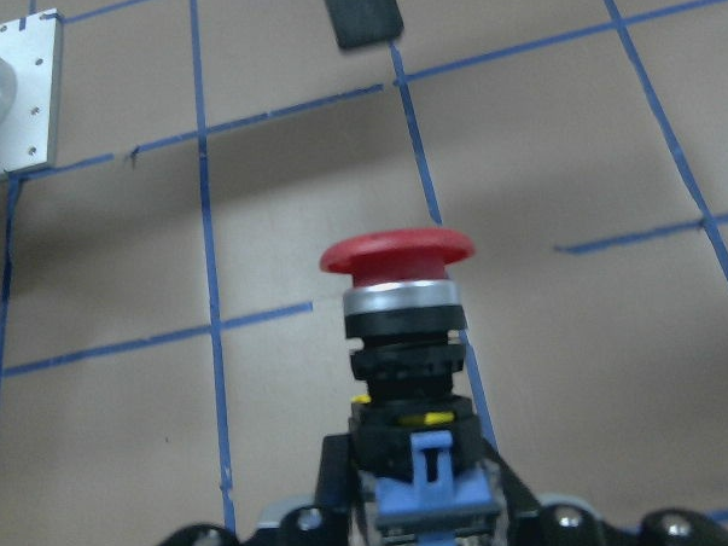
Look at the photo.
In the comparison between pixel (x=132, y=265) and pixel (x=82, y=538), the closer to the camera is pixel (x=82, y=538).
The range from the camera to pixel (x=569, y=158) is 55.2 cm.
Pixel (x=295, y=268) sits 57.4 cm from the camera.
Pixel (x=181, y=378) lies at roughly 55.8 cm from the camera.
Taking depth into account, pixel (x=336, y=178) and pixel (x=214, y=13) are 30.9 cm apart.
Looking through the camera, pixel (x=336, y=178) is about 60.0 cm away.
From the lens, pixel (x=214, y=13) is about 72.0 cm away.
